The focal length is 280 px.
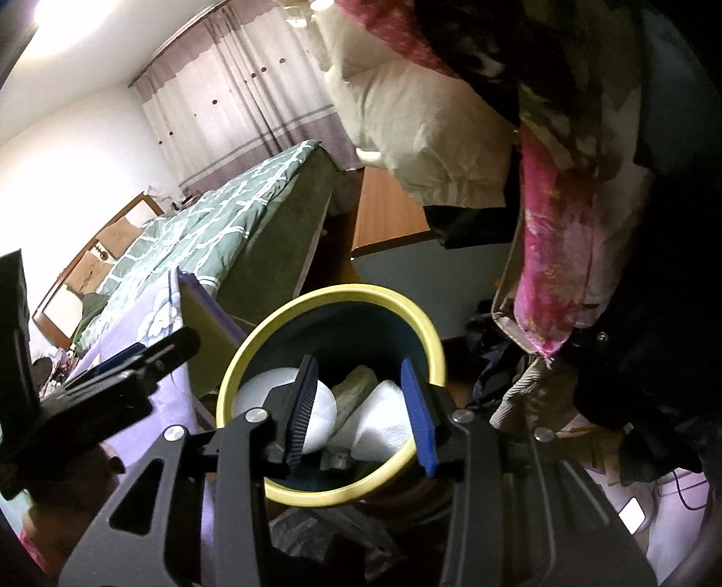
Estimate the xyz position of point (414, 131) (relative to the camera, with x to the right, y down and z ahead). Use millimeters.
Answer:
(38, -112, 164)

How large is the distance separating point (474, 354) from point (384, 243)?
0.375m

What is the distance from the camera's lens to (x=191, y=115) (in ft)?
7.471

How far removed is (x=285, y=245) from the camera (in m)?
1.186

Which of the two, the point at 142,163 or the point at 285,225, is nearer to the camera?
the point at 285,225

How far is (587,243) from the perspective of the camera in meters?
0.101

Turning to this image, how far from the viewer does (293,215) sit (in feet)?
4.274

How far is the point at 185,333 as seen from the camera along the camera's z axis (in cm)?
14.0

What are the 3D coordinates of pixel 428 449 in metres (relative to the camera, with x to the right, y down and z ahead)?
(0.020, 0.044, 0.068)

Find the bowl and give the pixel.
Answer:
(325,407)

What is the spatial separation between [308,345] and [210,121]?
10.767 feet

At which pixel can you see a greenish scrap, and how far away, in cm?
(357, 384), 36.7 cm

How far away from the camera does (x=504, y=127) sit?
0.476 feet

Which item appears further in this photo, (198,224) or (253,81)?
(253,81)

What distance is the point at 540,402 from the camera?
0.276m

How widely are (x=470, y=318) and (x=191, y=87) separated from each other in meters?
3.510

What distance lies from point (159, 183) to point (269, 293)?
2.930 metres

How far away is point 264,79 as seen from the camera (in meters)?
2.077

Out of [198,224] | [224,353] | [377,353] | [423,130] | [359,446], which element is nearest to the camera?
[423,130]
